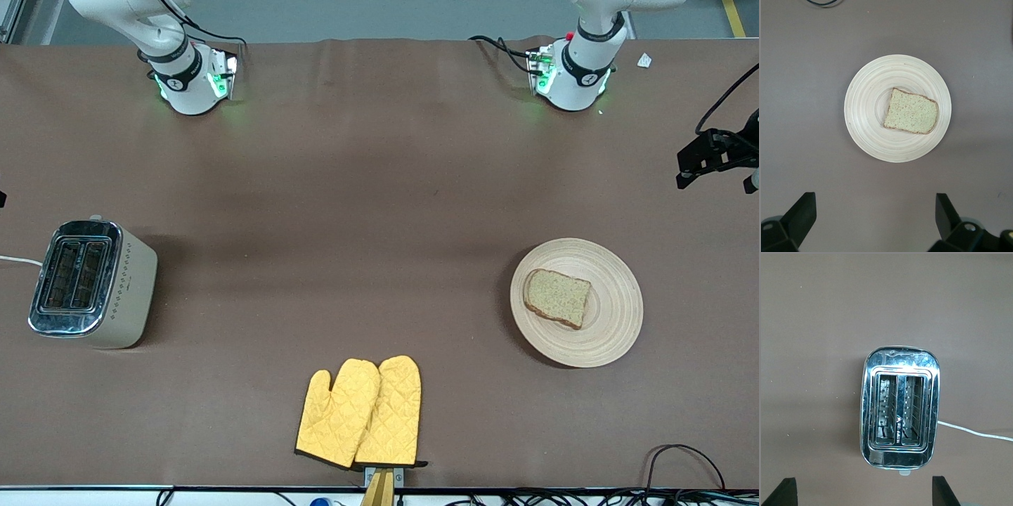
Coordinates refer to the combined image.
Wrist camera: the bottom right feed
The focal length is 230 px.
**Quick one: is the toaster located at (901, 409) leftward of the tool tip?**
No

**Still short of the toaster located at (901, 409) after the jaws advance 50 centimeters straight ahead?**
No

